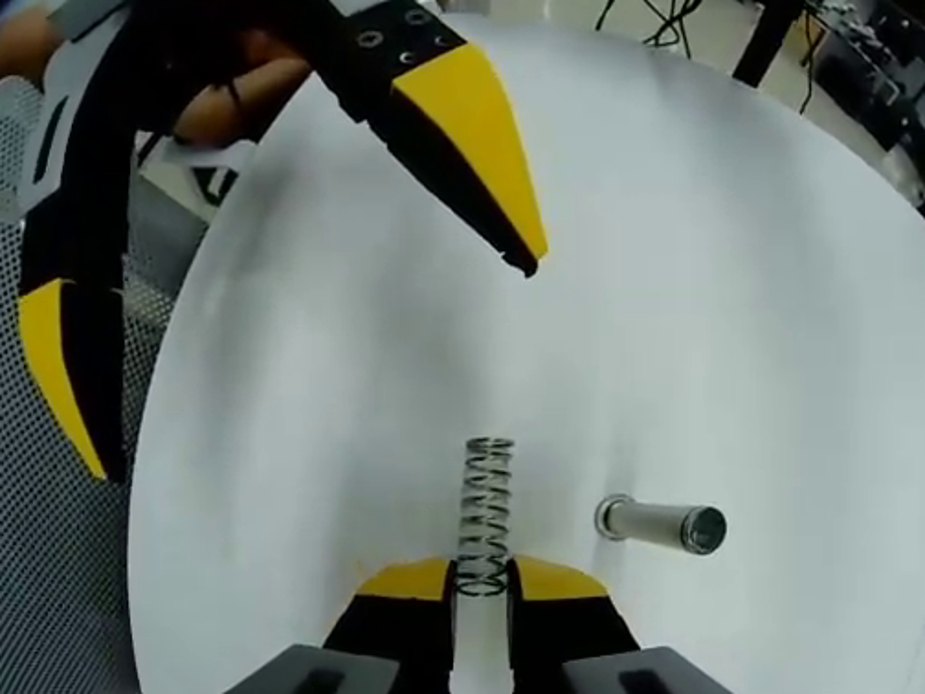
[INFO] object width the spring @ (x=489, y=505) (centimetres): 1.6
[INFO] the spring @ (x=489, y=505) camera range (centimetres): 12.4
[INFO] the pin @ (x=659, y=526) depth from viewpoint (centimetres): 8.4
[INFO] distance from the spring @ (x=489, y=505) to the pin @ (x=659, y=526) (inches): 2.2
